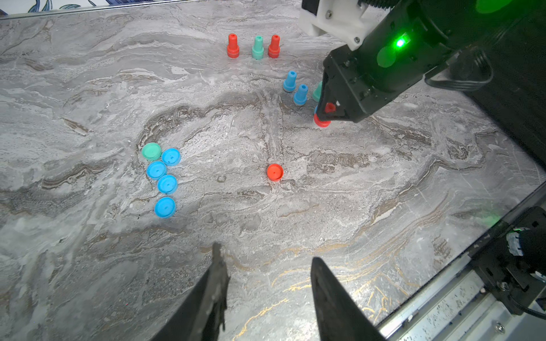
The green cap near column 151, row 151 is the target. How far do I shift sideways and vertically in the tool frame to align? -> 0.179 m left; 0.033 m down
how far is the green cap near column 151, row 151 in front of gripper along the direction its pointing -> 0.205 m
